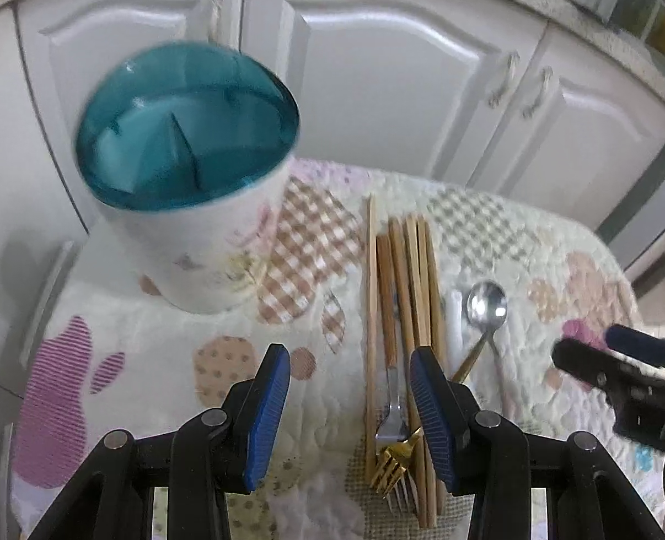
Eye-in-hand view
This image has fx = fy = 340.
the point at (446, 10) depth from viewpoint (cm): 35.0
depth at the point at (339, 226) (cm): 28.0
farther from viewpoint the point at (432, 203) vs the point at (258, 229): point at (432, 203)
